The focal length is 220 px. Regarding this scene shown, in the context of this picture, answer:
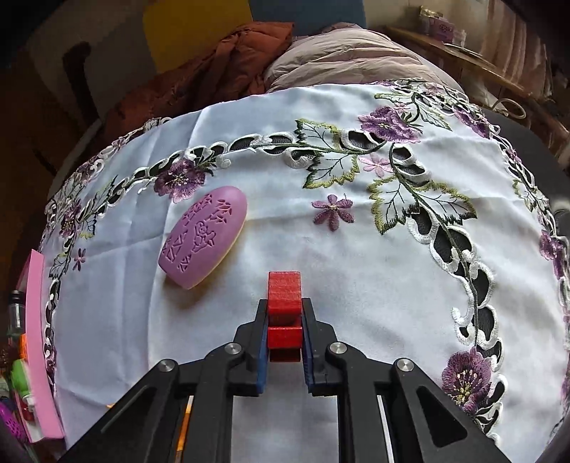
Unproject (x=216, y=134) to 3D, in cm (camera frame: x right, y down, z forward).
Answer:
(-7.2, -12.3, 20.6)

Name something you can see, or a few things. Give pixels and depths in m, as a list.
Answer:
- red block [284,313]: 0.099 m
- purple egg [203,235]: 0.125 m

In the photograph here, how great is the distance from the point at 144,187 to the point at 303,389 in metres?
0.228

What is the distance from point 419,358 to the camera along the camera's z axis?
0.314 ft

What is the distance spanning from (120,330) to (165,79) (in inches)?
27.64

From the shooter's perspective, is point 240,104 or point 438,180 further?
point 240,104

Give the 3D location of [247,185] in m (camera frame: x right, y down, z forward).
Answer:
(-0.028, -0.050, 0.166)

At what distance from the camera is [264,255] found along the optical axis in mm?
139

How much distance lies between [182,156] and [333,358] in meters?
0.225

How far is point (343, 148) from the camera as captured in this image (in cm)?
16.9

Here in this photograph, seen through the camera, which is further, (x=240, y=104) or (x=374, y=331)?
(x=240, y=104)

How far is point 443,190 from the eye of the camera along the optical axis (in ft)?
0.449

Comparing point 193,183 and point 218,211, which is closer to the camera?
point 218,211

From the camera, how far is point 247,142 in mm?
190

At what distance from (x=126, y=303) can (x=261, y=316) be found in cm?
12.0

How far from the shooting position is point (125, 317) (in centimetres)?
13.3

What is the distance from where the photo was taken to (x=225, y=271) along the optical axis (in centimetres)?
13.9

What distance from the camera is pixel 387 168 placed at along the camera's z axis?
6.03 inches
